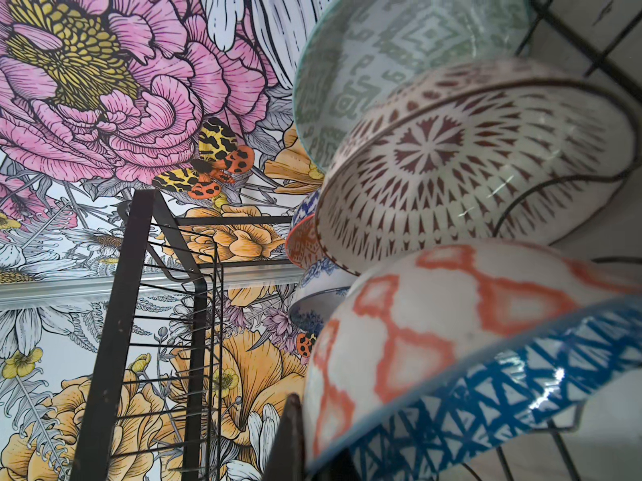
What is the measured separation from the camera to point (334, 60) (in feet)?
0.54

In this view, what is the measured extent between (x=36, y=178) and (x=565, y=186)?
0.52 meters

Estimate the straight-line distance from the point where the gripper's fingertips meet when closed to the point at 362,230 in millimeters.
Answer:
96

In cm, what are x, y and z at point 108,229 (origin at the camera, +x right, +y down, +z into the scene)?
(-36.8, -1.7, 45.2)

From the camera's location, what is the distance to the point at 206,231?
1.655ft

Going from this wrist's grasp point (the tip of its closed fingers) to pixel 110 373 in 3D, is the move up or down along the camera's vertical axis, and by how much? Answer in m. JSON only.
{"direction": "down", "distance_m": 0.023}

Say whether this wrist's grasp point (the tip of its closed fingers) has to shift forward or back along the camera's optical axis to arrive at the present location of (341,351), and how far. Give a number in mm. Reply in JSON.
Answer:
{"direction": "back", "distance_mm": 17}

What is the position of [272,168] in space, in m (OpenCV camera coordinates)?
(-0.070, -0.094, 0.384)

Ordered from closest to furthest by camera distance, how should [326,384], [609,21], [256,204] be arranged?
[326,384] → [609,21] → [256,204]

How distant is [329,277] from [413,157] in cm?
9.0

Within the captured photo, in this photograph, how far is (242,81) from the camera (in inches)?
10.77

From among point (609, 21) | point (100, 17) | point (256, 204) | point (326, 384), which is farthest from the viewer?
point (256, 204)

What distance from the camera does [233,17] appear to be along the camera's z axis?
22.6 centimetres

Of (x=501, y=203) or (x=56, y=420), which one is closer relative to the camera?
(x=501, y=203)

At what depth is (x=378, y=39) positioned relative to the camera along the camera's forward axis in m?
0.16

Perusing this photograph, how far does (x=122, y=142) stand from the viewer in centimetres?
31.0

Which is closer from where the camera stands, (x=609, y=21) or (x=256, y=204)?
(x=609, y=21)

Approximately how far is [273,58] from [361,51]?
126mm

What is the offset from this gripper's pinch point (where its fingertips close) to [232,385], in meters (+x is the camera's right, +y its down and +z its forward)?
(-0.195, 0.249, 0.491)

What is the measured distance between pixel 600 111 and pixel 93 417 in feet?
0.87

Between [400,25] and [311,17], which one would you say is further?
[311,17]

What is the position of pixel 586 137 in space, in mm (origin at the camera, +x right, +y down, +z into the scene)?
(97, -35, 105)

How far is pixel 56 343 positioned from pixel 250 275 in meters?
0.44

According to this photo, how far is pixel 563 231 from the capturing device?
12.2 cm

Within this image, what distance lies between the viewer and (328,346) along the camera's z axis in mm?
84

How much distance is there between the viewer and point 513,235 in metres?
0.14

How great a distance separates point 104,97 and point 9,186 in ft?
0.71
